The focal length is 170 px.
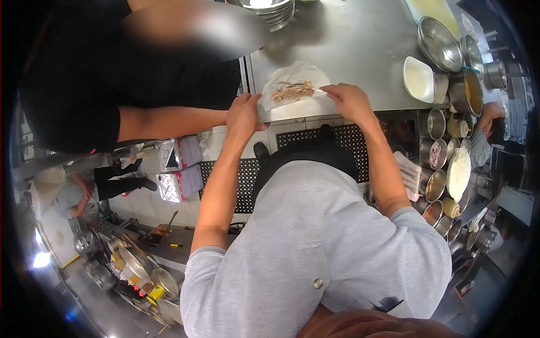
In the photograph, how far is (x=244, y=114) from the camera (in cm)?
37.8

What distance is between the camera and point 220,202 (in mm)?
353

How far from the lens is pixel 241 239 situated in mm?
241

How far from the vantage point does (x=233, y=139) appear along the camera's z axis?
379mm

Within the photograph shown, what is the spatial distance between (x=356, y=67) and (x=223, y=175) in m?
0.50

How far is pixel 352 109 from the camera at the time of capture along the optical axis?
0.34 metres

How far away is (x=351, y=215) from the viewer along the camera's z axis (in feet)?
0.75

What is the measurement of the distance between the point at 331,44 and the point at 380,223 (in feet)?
1.71

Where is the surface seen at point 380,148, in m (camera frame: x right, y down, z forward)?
(0.228, -0.009, 0.331)

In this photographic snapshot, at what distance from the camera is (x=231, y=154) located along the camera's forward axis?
0.38 m

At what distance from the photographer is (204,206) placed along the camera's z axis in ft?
1.14

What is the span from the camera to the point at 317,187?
32.7 centimetres

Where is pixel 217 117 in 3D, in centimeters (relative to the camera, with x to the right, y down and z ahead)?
(-17.5, -10.5, 49.5)

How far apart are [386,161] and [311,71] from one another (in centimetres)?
33.7

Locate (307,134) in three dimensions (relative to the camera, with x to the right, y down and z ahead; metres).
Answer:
(0.245, -0.142, 1.332)
